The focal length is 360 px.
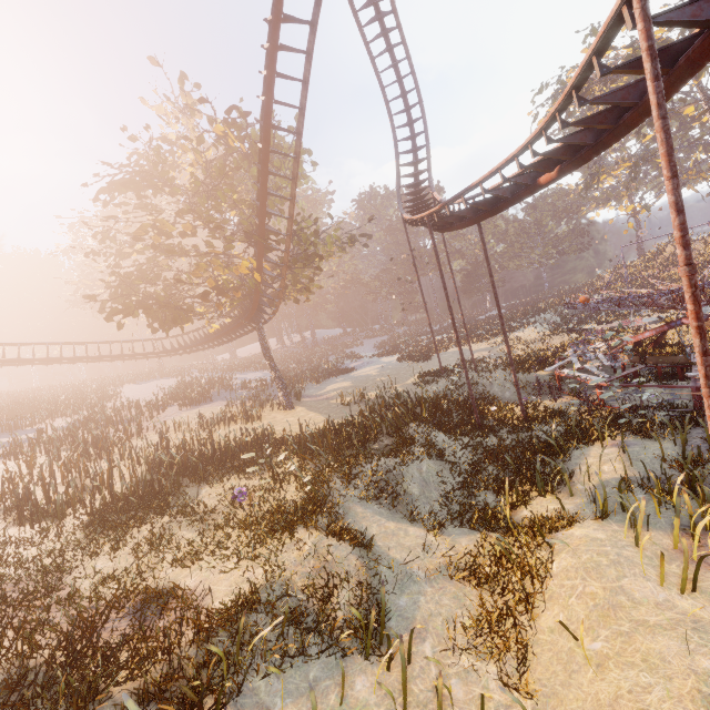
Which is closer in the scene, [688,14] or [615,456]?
[688,14]

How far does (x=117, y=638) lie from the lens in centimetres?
693

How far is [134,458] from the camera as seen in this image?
17453 mm

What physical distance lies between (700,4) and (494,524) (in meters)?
10.4

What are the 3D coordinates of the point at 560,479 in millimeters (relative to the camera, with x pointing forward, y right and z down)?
(11117, 6444, 3908)

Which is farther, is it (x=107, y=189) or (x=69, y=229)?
(x=69, y=229)

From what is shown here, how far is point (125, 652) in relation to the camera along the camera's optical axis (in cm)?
681

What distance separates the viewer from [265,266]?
20.5 m

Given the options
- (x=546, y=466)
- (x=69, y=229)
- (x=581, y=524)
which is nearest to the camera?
(x=581, y=524)

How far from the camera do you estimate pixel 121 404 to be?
28906mm

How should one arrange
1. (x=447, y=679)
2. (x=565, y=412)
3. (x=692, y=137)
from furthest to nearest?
1. (x=692, y=137)
2. (x=565, y=412)
3. (x=447, y=679)

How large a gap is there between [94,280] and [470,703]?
52.9 meters

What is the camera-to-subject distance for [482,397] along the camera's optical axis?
20078 millimetres

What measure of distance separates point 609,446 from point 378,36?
25.1 metres

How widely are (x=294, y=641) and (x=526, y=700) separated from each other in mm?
3863

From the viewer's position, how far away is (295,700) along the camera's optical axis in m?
5.64

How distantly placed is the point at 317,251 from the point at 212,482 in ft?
47.6

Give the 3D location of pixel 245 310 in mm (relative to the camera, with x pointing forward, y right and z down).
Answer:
(24219, -7455, -3065)

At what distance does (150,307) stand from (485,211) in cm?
1739

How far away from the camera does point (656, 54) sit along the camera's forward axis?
4902mm

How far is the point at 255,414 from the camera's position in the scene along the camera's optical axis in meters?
22.4

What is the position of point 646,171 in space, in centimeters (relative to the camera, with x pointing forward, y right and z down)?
(5659, 4642, -2927)

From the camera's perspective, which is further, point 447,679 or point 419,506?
point 419,506
